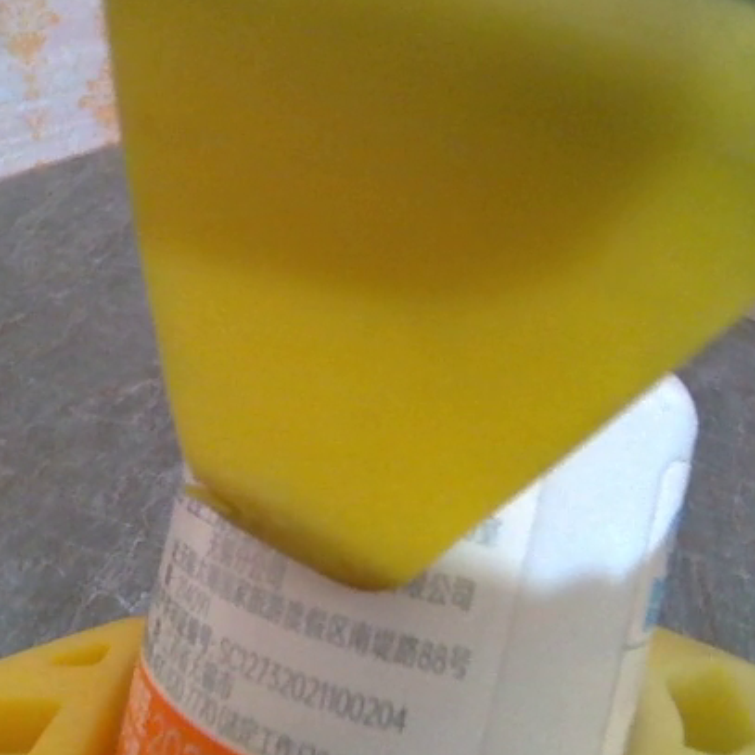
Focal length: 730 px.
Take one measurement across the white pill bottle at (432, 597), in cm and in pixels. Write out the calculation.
True span: about 4.2 cm
Edges: (153, 597), (659, 597)
Apparent span = 659 - 153 = 506 px
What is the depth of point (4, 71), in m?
0.489
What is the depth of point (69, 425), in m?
0.342
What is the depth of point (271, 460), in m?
0.043
